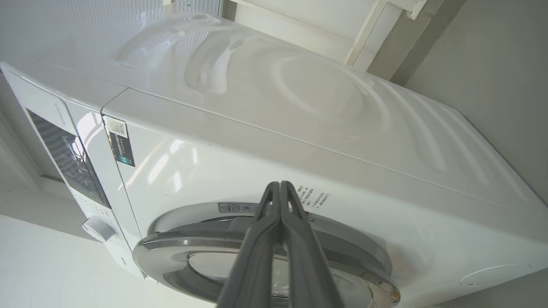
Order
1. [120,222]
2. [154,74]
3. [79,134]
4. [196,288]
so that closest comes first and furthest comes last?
1. [79,134]
2. [154,74]
3. [120,222]
4. [196,288]

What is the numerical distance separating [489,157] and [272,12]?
81.6cm

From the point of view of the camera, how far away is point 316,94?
33.4cm

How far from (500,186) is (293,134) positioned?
0.328 meters

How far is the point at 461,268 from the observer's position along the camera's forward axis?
11.71 inches

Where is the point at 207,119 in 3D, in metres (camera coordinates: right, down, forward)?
(-0.068, -0.035, 0.221)

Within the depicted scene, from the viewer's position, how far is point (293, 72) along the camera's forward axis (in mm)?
371

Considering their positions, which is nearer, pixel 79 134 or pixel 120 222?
pixel 79 134

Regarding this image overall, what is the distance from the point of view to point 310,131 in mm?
258

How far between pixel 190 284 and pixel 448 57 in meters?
0.973

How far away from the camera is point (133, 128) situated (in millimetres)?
196

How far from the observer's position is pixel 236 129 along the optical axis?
0.223m

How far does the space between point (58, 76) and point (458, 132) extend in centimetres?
60.3

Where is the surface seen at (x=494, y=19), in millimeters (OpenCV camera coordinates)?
(604, -366, 534)

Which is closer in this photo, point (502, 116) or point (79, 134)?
point (79, 134)

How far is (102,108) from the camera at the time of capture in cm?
19.1

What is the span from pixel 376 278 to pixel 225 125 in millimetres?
232

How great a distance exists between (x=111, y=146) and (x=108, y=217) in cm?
20.1

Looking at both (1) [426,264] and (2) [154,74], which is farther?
(1) [426,264]

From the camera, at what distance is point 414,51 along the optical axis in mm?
756

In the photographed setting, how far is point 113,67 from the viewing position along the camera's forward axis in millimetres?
237

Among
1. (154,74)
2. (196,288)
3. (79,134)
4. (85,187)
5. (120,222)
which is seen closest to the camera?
(79,134)

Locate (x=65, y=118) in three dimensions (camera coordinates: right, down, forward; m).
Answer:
(-0.209, -0.035, 0.205)
